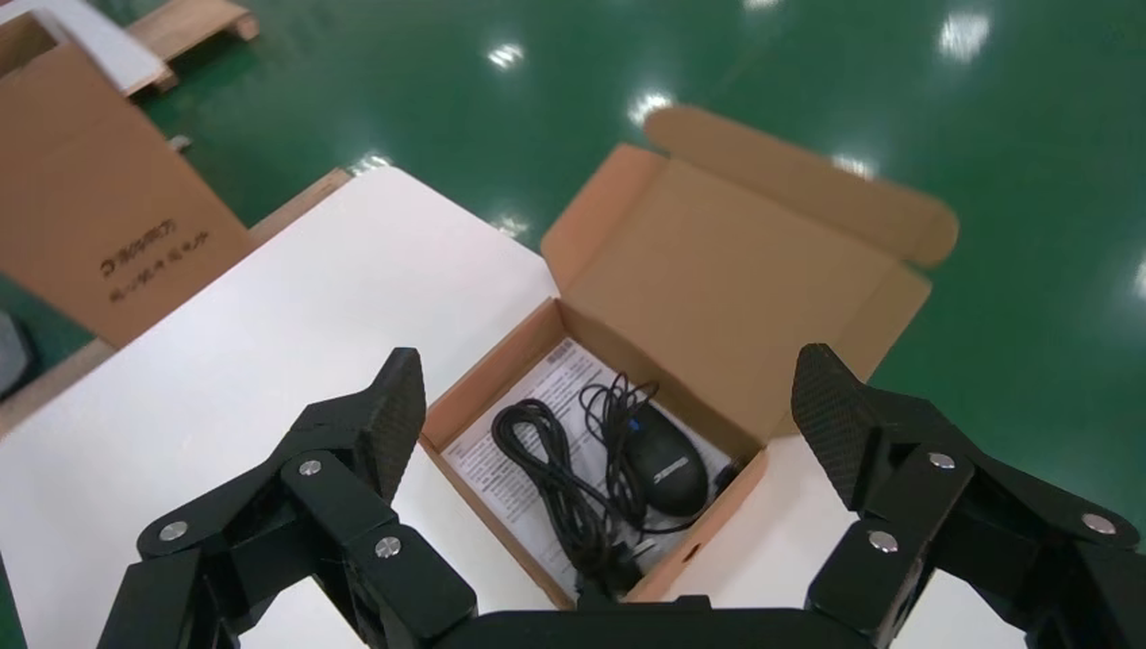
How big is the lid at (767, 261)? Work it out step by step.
Physical span ≈ 27.8 cm
Opposite edges: (614, 151), (887, 348)
Span in pixels = √((887 − 614)² + (348 − 151)²) = 337 px
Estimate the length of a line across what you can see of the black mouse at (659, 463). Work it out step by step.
Physical span ≈ 5.1 cm
Opposite edges: (636, 475), (695, 447)
Span in pixels = √((695 − 636)² + (475 − 447)²) = 65 px
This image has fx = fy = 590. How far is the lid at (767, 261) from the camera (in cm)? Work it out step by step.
Distance from the camera = focal length × physical span ÷ span in pixels = 590 × 27.8 ÷ 337 = 48.7 cm
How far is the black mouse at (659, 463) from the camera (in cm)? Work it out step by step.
Distance from the camera = focal length × physical span ÷ span in pixels = 590 × 5.1 ÷ 65 = 46.3 cm
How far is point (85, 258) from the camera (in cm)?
120.2
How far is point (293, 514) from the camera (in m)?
0.10
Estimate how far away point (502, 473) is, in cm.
52.8
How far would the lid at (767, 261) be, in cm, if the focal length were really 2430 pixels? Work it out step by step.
Distance from the camera = focal length × physical span ÷ span in pixels = 2430 × 27.8 ÷ 337 = 200.5 cm
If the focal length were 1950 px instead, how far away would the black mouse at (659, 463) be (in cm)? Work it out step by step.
Distance from the camera = focal length × physical span ÷ span in pixels = 1950 × 5.1 ÷ 65 = 153.0 cm
